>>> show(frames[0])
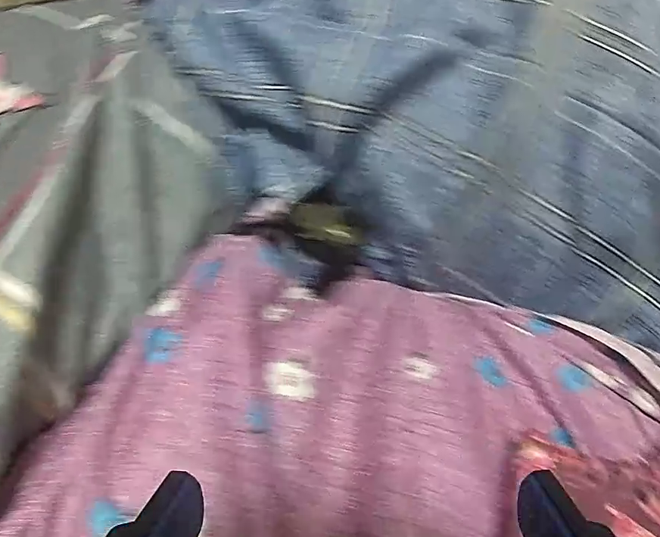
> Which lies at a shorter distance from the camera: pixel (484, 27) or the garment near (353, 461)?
The garment near (353, 461).
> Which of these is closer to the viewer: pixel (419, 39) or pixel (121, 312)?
Pixel (121, 312).
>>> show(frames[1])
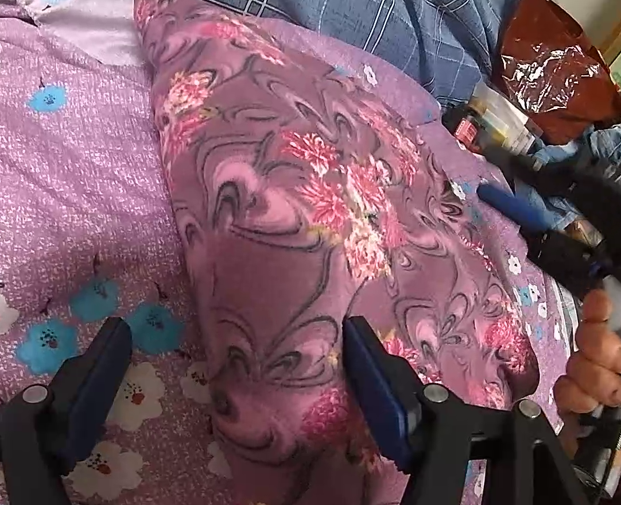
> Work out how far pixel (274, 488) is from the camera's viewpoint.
0.091 m.
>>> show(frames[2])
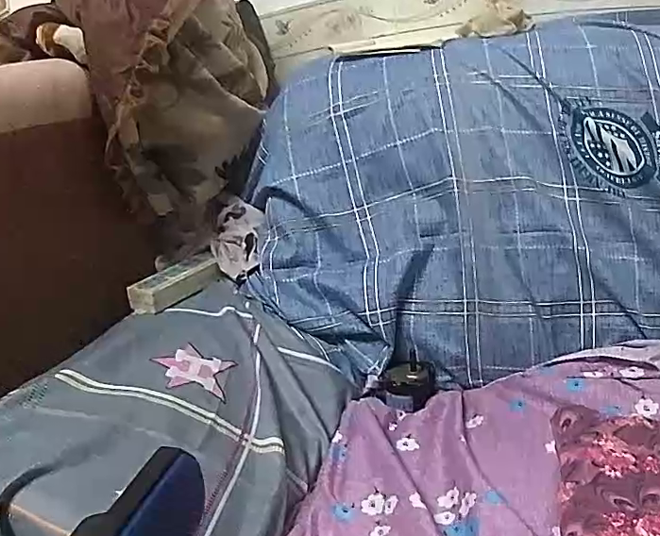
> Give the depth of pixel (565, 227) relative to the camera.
0.652 m.
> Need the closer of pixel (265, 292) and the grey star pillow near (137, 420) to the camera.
The grey star pillow near (137, 420).
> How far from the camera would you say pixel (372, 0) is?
0.960 m.
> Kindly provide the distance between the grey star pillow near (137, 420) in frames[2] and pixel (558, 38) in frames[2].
0.694 m.
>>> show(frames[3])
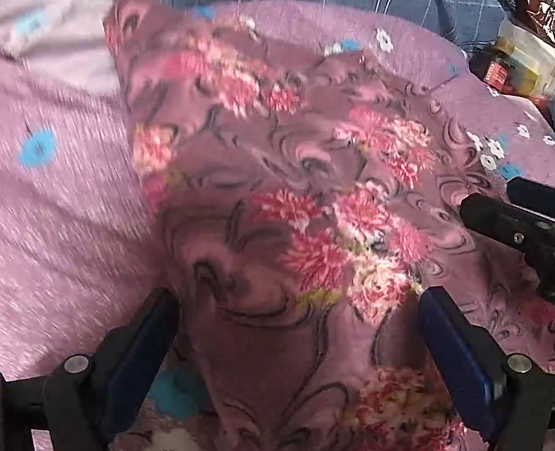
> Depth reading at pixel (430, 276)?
0.139 m.
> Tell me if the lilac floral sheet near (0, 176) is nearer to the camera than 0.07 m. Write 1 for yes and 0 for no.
0
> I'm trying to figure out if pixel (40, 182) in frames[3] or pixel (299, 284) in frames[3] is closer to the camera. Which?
Pixel (299, 284) in frames[3].
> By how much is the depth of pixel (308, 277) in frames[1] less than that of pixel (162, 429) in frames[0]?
0.073 m.
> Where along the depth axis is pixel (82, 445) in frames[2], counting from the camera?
0.490 m.
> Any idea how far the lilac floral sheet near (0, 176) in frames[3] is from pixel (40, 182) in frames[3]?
0.025 m.
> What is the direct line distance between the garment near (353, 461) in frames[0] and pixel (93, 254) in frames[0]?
0.169 m.
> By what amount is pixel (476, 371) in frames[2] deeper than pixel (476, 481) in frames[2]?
0.225 m.
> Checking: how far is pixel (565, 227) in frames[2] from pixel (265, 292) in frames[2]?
0.404 m.
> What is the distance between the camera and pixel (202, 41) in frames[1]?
0.144 m.
